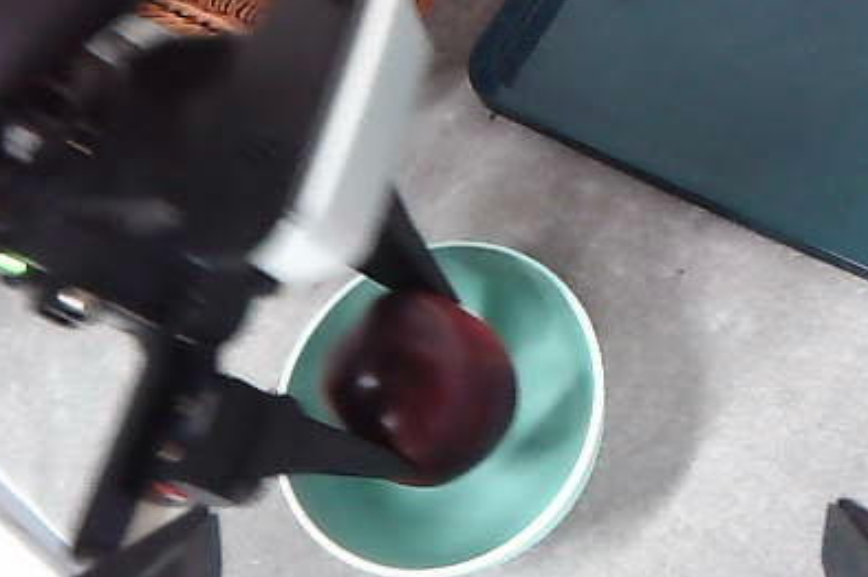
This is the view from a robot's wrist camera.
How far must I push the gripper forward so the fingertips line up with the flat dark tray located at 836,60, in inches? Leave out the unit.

12.1

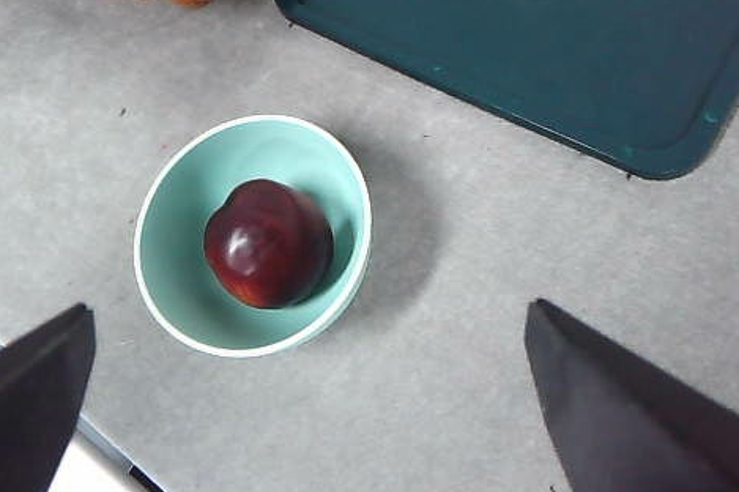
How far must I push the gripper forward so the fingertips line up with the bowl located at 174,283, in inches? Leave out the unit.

8.5

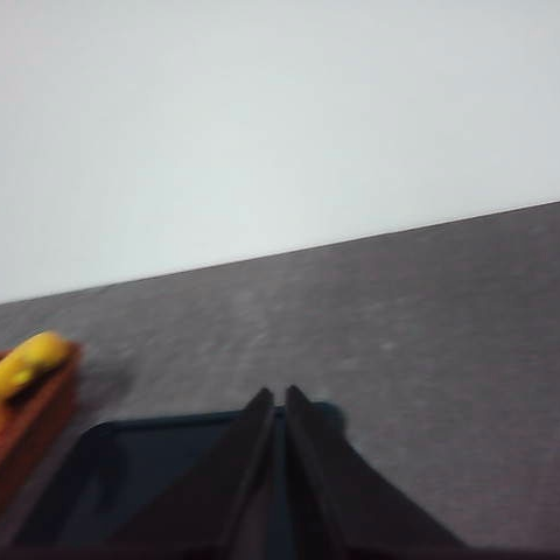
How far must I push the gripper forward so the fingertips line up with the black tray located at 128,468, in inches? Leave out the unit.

10.9

